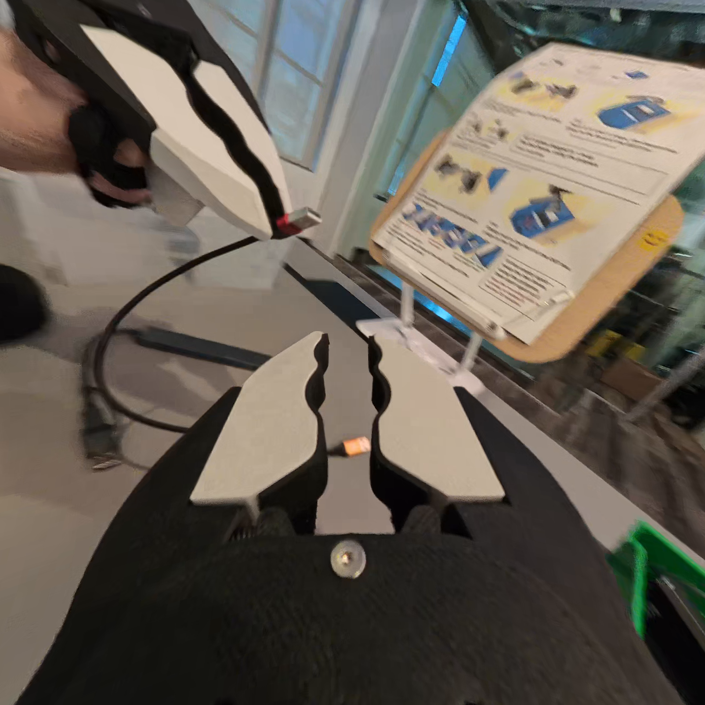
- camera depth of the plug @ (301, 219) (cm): 14.2
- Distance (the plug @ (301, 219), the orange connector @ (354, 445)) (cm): 22.7
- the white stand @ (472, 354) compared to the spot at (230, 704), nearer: spot at (230, 704)
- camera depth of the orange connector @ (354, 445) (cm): 30.1
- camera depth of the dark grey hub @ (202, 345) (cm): 33.3
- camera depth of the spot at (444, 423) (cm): 8.2
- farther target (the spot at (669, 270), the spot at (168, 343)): spot at (669, 270)
